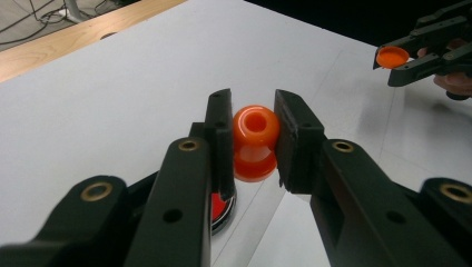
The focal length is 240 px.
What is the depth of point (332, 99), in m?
0.31
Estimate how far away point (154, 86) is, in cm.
28.8
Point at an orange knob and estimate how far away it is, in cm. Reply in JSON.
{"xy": [256, 127], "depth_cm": 10.0}
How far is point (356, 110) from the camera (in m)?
0.30
